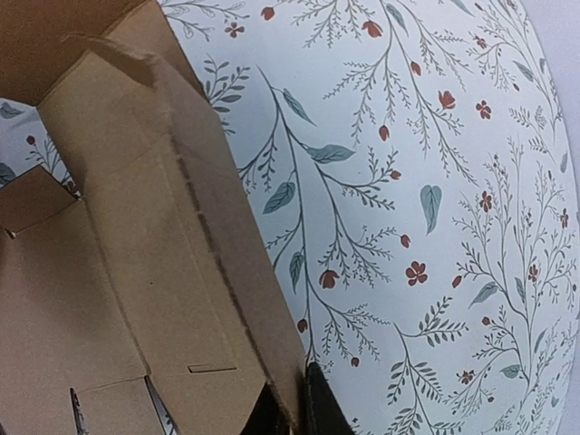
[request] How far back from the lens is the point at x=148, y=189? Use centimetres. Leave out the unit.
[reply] 14.1
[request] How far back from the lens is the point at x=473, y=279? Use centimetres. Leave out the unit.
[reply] 19.7
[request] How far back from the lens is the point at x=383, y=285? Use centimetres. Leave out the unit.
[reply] 18.3
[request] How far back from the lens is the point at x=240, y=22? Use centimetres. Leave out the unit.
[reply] 17.2
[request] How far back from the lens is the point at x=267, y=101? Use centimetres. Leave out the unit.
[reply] 17.3
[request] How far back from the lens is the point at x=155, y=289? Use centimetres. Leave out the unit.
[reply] 14.4
